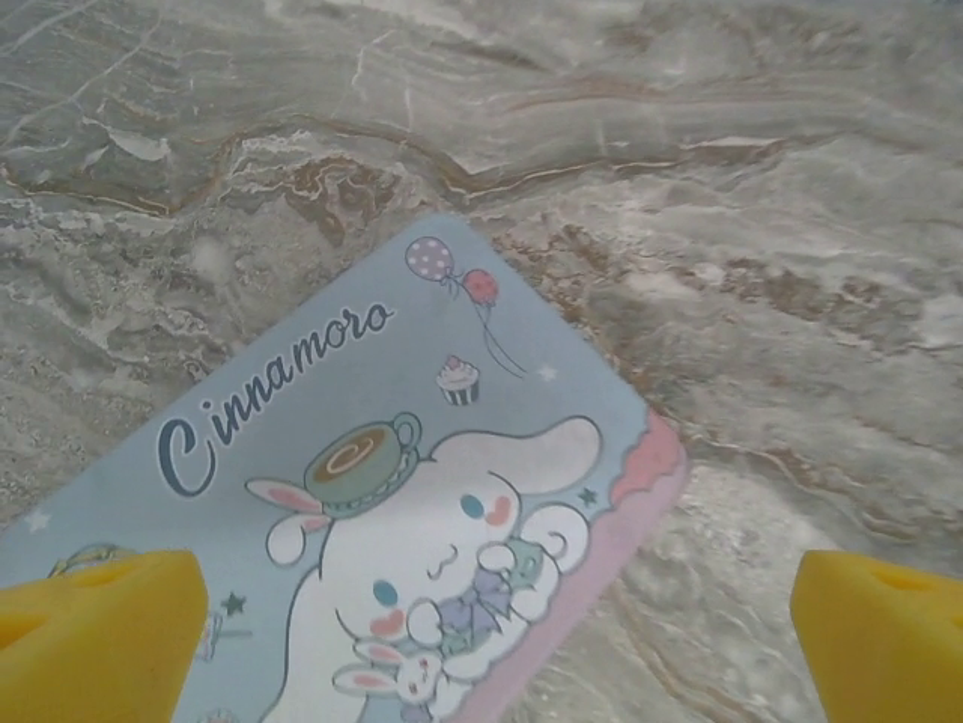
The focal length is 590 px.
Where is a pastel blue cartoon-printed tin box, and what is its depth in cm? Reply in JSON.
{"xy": [376, 558], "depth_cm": 16.9}
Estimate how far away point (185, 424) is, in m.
0.17
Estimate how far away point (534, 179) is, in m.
0.31
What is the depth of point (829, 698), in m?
0.09
